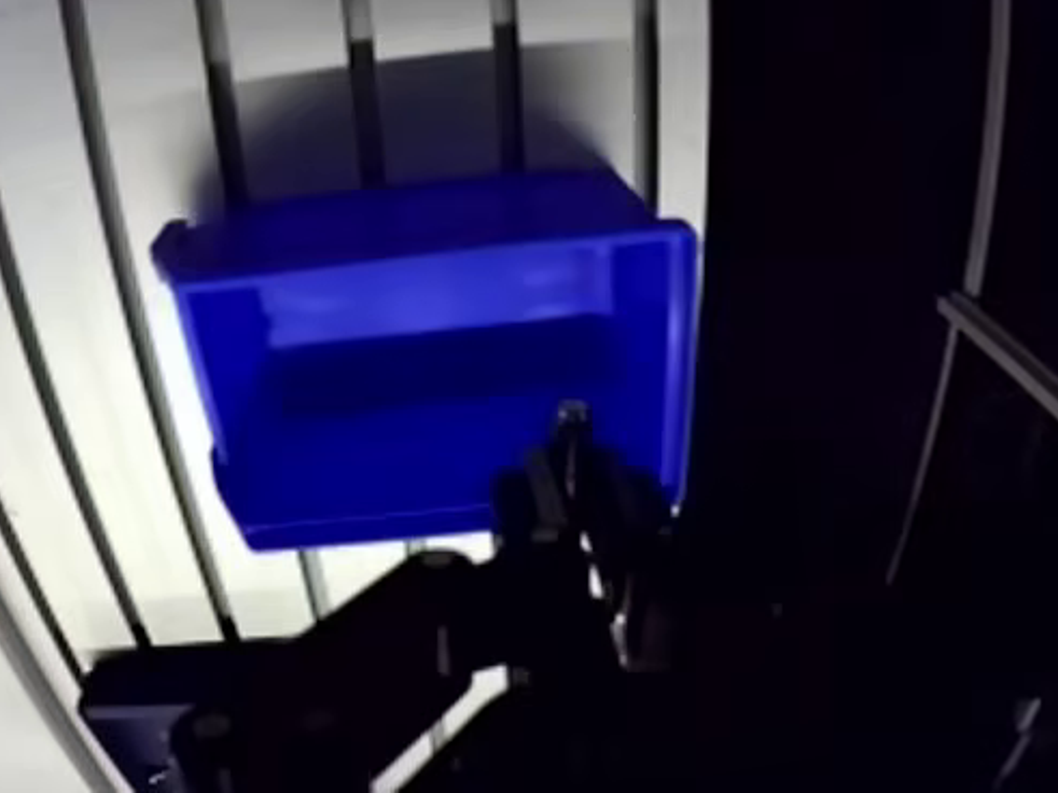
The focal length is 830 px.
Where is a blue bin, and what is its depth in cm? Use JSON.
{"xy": [401, 313], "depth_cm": 31.3}
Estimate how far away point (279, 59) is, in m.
0.264
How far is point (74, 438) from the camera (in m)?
0.339
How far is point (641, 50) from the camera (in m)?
0.274
